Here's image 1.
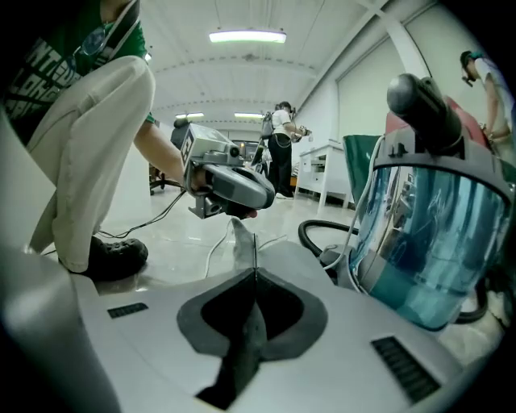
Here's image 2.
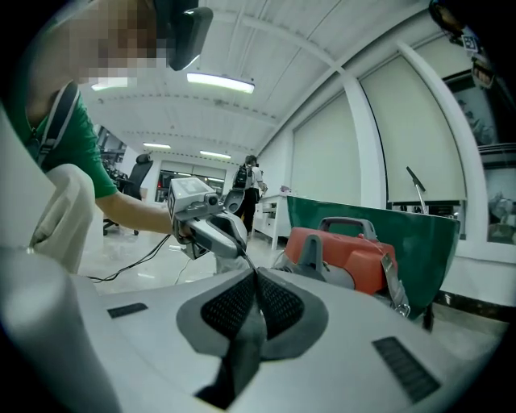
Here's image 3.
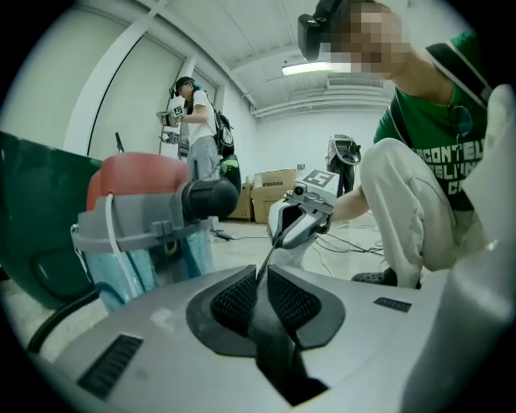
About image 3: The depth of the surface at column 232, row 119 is 2022mm.
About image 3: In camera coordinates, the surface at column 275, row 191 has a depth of 1442mm.
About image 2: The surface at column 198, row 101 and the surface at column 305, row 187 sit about 2993mm from each other.
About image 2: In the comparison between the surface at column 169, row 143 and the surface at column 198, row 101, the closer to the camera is the surface at column 198, row 101.
